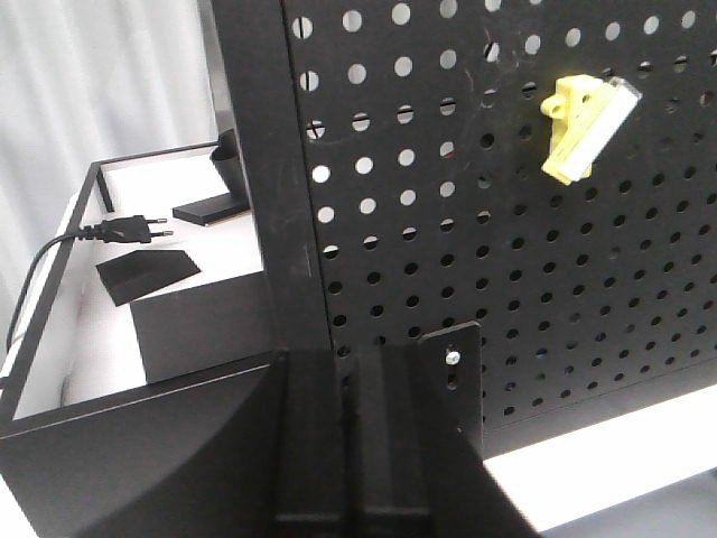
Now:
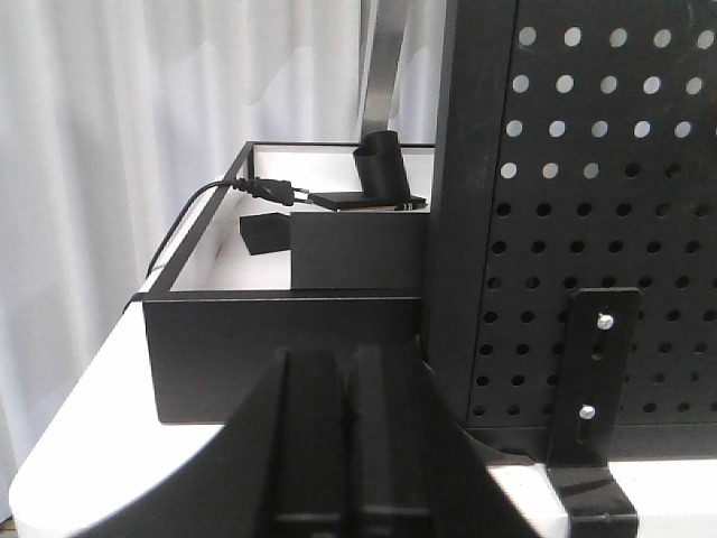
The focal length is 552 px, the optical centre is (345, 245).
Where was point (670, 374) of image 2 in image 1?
[519, 381]
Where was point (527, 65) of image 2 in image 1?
[322, 156]
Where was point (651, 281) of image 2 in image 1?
[486, 312]
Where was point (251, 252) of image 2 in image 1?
[117, 303]
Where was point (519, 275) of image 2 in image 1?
[365, 339]
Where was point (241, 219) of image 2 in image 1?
[98, 267]
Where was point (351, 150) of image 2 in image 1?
[208, 152]
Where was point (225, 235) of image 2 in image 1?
[85, 289]
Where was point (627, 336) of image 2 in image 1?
[475, 362]
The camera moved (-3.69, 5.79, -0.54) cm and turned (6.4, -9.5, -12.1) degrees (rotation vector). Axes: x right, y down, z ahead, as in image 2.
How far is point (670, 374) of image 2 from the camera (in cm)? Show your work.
Match in image 1: (519, 381)
Lens distortion: small
Corrected for the turn = (519, 381) rotated by (-6.4, 9.5, 12.1) degrees = (591, 508)
Shift in y = 508 - 374 = 134 px
Pixels from centre = 508 - 245 = 263 px
Depth = (focal length × move down - pixels from centre × move ahead) / shift = (552 × 5.79 - 263 × (-0.54)) / 134 = (3196.08 - (-142.02)) / 134 = 3338.1 / 134 = 24.9 cm
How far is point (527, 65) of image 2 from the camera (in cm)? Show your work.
Match in image 1: (322, 156)
Lens distortion: small
Corrected for the turn = (322, 156) rotated by (-6.4, 9.5, 12.1) degrees = (426, 224)
Shift in y = 224 - 65 = 159 px
Pixels from centre = 224 - 245 = -21 px
Depth = (focal length × move down - pixels from centre × move ahead) / shift = (552 × 5.79 - (-21) × (-0.54)) / 159 = (3196.08 - 11.34) / 159 = 3184.74 / 159 = 20.0 cm
